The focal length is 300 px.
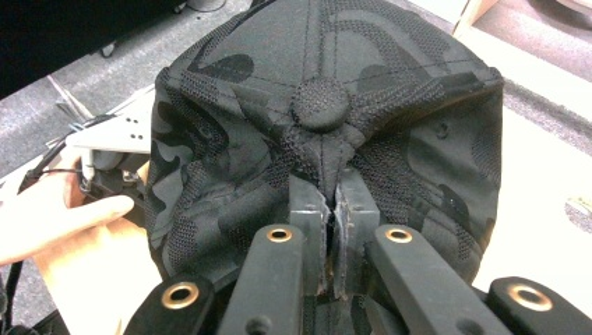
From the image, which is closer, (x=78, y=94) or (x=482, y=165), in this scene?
(x=482, y=165)

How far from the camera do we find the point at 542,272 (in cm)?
33.5

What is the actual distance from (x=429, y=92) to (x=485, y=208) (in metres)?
0.06

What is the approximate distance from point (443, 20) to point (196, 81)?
1.58 meters

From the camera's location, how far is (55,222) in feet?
0.92

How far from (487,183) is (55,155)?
0.34 m

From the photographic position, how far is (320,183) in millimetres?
95

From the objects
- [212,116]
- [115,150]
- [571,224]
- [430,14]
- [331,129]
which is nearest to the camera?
[331,129]

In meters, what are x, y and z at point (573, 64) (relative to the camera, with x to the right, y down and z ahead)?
(1.178, -0.435, 1.282)

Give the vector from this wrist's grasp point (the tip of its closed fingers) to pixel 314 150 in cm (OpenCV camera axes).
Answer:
(-0.3, -1.2, -1.4)

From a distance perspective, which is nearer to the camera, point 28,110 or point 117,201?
point 117,201

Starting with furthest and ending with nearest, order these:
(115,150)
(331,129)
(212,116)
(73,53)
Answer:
(73,53)
(115,150)
(212,116)
(331,129)

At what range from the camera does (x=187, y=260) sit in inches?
4.31

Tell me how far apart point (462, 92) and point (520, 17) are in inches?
71.70

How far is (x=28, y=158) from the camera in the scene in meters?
1.14

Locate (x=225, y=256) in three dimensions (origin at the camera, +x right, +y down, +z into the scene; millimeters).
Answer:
(-26, 33, 111)

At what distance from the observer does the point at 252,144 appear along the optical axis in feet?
0.39

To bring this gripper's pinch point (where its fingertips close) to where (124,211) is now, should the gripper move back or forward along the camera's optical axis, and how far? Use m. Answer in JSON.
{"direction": "forward", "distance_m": 0.182}

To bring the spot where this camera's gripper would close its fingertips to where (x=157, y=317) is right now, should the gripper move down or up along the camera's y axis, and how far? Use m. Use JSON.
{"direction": "down", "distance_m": 0.019}

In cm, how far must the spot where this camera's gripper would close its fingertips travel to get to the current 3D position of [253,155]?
2.8

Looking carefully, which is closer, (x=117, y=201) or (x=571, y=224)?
(x=117, y=201)

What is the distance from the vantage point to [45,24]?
1.06m

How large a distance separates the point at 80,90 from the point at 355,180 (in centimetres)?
156.7

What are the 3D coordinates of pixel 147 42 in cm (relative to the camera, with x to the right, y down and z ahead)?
(-70.5, -59.3, 143.5)

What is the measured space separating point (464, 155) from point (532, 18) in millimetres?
1824

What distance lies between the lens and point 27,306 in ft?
3.00

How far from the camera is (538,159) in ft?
1.33
